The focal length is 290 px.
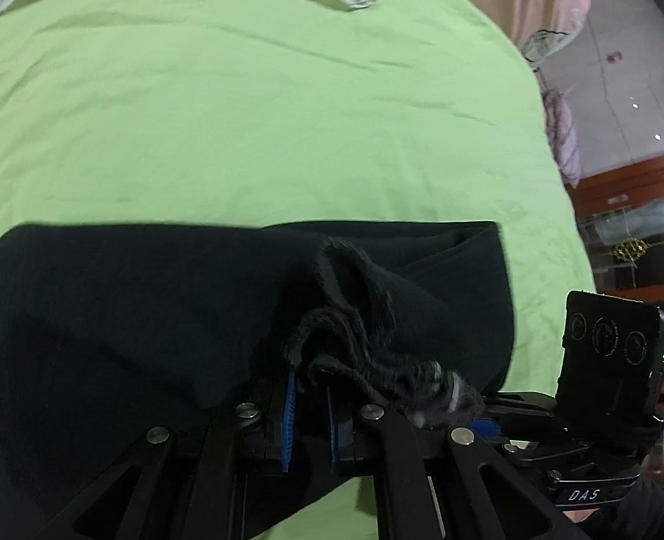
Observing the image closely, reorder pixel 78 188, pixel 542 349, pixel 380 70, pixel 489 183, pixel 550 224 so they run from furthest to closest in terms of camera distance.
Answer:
pixel 550 224 > pixel 542 349 > pixel 489 183 > pixel 380 70 > pixel 78 188

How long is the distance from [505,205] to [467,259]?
0.155m

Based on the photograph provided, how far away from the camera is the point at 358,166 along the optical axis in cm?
17.8

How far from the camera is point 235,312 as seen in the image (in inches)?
4.72

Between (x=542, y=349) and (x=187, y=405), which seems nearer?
(x=187, y=405)

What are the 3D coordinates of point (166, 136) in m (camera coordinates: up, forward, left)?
(0.063, 0.112, 0.076)

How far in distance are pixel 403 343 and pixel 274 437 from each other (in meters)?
0.070

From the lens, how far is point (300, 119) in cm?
15.9

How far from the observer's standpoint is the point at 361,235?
0.534 ft

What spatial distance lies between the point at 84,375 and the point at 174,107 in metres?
0.134

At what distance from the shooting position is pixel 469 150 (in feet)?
0.826

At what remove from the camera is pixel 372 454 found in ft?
0.210

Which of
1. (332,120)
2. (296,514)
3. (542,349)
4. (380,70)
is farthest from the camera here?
(542,349)

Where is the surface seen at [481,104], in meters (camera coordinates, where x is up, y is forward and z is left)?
(0.206, 0.292, -0.191)

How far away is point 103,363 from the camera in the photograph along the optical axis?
9.4 centimetres

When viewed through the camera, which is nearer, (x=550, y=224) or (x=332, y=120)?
(x=332, y=120)

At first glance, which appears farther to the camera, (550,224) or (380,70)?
(550,224)

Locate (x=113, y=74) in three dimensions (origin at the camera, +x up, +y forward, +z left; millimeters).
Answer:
(103, 94, 109)

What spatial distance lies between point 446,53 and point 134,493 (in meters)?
0.433

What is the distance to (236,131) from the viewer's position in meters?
0.134

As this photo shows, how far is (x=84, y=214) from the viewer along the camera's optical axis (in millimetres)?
89

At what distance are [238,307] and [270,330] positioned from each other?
0.056ft

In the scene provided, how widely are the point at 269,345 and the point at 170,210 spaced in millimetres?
73
